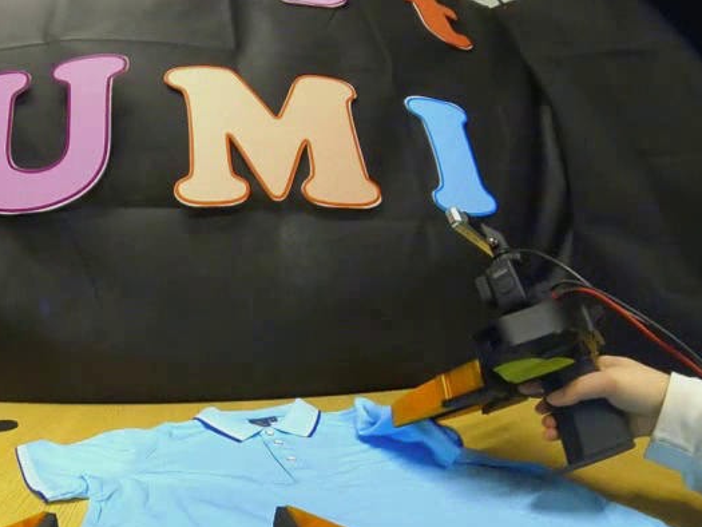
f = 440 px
Prompt: How far from the camera would you say the surface at (125, 79) is?
Response: 23.4 in

Prompt: What's the distance to the surface at (95, 494) from the camera position?
Response: 9.2 in

Prompt: For this photo, is the surface at (342, 115) or the surface at (50, 309) closer to the camera?
Response: The surface at (50, 309)

Prompt: I'd like the distance from the camera to the surface at (333, 430).
Response: 18.1 in

Prompt: What's nearer the camera in this picture, the surface at (112, 130) or the surface at (258, 503)?
Response: The surface at (258, 503)

Prompt: Give an estimate of the distance between the surface at (258, 503) and the surface at (50, 309).
Response: 18.1 in

